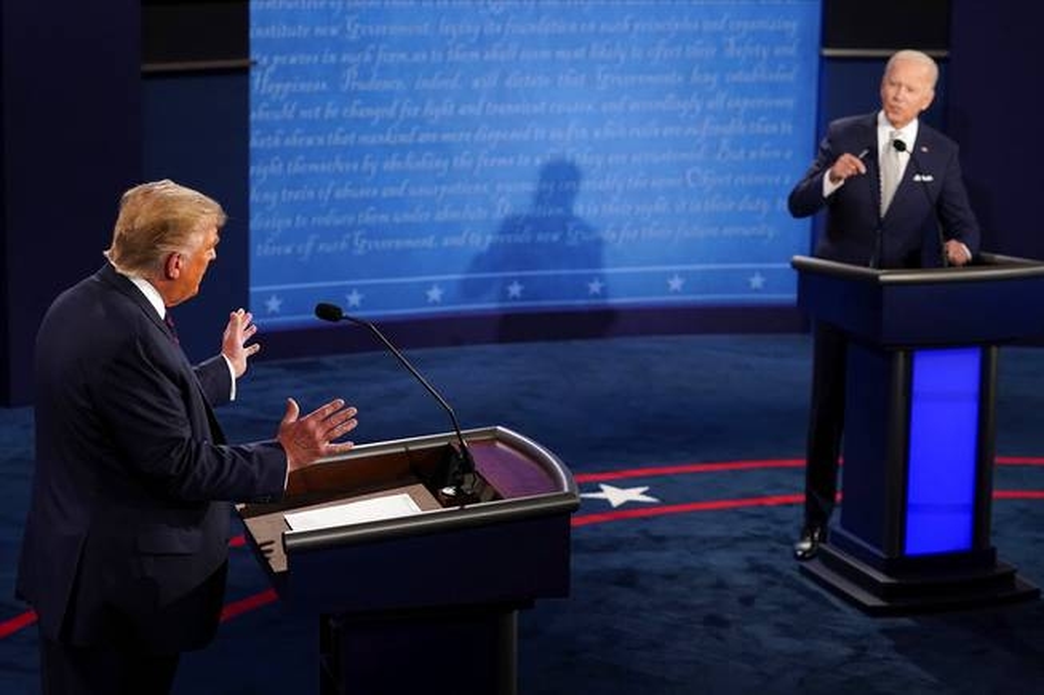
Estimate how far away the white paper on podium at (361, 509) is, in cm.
347.5
